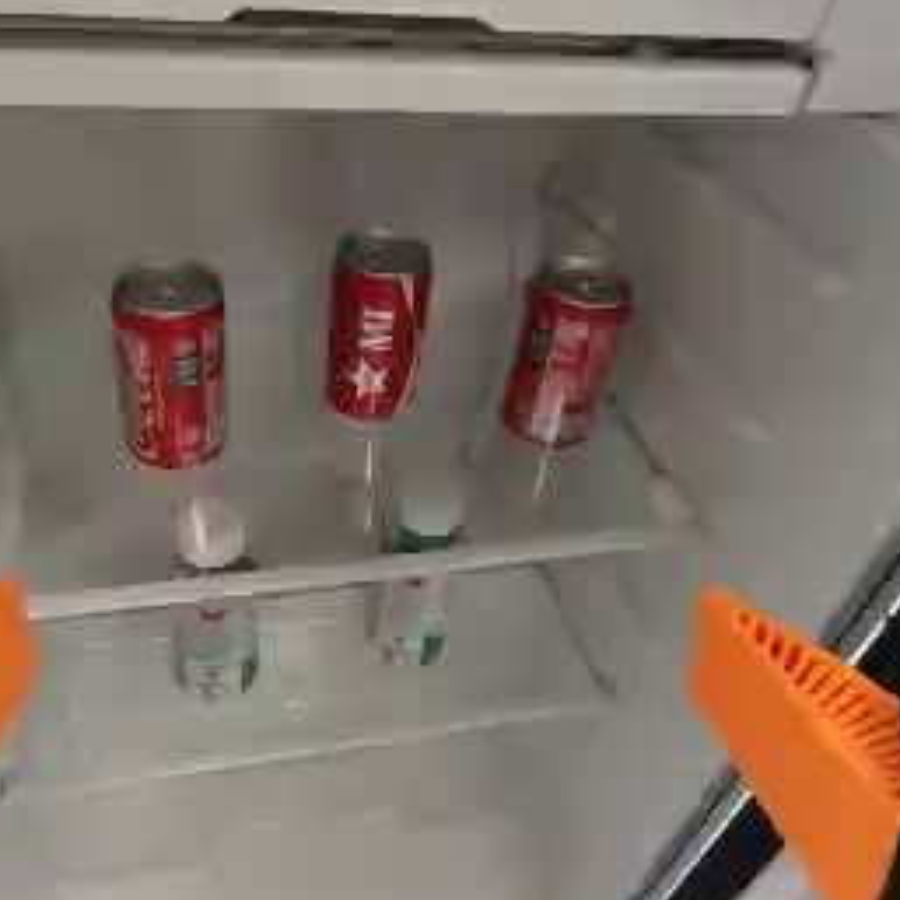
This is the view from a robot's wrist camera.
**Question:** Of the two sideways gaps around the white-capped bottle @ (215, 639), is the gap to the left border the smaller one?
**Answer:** yes

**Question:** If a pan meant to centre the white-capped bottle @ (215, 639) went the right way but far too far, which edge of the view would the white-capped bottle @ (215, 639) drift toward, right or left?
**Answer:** right

